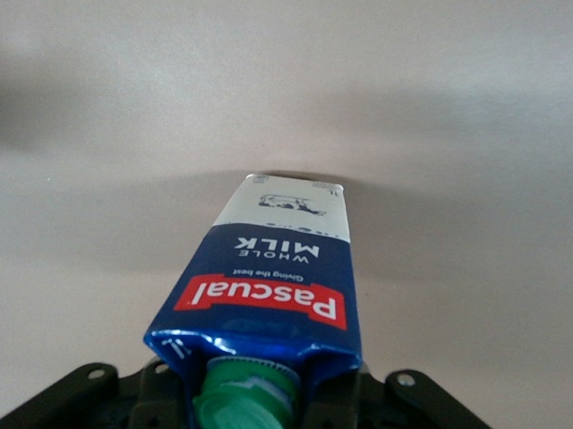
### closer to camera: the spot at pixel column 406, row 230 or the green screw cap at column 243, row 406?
The green screw cap at column 243, row 406 is closest.

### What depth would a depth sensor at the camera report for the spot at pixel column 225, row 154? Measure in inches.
It's about 12.0 inches away.

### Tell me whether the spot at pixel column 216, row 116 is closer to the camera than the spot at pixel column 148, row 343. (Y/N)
N

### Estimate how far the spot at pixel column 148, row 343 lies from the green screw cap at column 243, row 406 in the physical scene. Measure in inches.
Approximately 1.3 inches.

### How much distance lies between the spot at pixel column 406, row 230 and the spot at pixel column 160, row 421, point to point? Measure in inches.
Roughly 10.7 inches.

